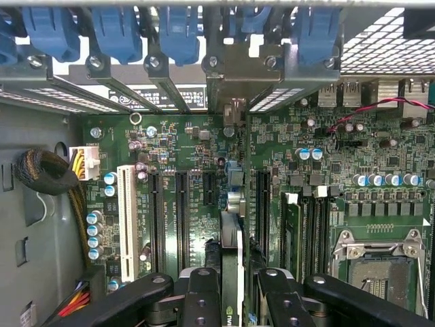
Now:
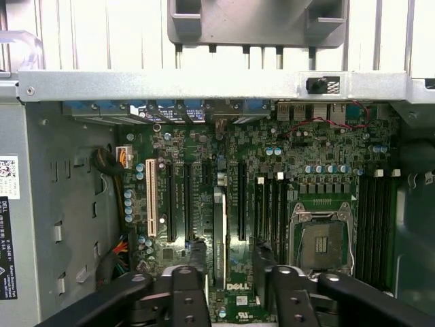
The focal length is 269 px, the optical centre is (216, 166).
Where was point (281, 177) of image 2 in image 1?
[324, 193]
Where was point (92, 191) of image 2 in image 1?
[19, 221]
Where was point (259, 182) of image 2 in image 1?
[290, 201]
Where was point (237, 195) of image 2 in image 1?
[255, 219]
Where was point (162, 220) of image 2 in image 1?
[143, 257]
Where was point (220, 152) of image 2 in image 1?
[230, 156]
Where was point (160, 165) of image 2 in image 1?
[140, 175]
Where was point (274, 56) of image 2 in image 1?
hidden
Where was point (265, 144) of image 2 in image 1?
[297, 144]
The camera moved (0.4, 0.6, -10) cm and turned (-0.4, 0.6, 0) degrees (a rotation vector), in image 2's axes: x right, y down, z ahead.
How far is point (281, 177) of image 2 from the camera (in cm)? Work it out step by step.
Match in image 1: (324, 193)
Lens distortion: small
Without the rotation = (324, 193) rotated by (0.4, -0.6, 0) degrees = (321, 191)
Shift in x = 321 − 281 = 40 px
Pixels from centre = 321 − 216 = 105 px
Depth = (focal length × move right − pixels from centre × move ahead) / shift = (269 × 0.4 − 105 × (-10)) / 40 = (107.6 − (-1050)) / 40 = 1157.6 / 40 = 28.9 cm
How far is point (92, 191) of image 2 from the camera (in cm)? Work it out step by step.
Match in image 1: (19, 221)
Lens distortion: small
Without the rotation = (19, 221) rotated by (0.4, -0.6, 0) degrees = (15, 219)
Shift in x = 15 − 92 = -77 px
Pixels from centre = 15 − 216 = -201 px
Depth = (focal length × move right − pixels from centre × move ahead) / shift = (269 × 0.4 − (-201) × (-10)) / (-77) = (107.6 − 2010) / (-77) = -1902.4 / (-77) = 24.7 cm
